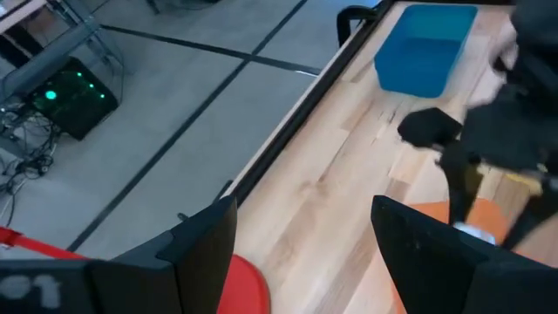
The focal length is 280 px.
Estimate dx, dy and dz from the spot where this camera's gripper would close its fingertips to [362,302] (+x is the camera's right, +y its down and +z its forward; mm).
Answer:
(92, 160, 244)

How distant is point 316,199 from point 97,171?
2150mm

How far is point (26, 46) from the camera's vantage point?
2.320m

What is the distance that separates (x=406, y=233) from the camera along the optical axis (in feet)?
0.269

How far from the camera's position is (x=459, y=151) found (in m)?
0.248

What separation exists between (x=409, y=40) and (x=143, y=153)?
1926mm

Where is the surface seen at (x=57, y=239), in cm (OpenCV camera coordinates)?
(-144.7, 51.1, 180.4)

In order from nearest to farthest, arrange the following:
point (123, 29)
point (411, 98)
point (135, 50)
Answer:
point (411, 98), point (135, 50), point (123, 29)

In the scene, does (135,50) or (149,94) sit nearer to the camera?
(149,94)

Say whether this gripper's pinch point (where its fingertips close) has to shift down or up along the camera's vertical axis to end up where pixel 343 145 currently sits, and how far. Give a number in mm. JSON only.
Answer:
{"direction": "up", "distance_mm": 45}

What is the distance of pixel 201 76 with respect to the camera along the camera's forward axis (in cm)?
237.7

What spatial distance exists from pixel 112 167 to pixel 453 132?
226.4 cm

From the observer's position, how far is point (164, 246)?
0.066 m

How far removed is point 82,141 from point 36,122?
21.68 inches

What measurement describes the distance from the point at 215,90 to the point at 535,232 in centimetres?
213.5

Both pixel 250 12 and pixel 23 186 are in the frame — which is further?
pixel 250 12

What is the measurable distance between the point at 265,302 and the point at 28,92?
8.922 feet

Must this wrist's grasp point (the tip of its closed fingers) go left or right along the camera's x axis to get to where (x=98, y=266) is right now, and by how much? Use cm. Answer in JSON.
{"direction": "left", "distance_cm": 3.4}

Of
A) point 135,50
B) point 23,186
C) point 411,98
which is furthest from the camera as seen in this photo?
point 135,50

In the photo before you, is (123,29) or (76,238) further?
(123,29)

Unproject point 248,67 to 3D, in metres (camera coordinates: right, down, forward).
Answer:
(-0.257, -0.738, 2.250)

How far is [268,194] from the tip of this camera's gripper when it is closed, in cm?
38.0

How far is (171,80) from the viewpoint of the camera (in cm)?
248.3

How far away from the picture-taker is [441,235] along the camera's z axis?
7.1 cm

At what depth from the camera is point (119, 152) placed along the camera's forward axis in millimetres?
2121

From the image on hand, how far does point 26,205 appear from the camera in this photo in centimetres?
209.5

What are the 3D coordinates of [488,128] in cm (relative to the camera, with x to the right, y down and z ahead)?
(15.7, -2.4, 21.1)
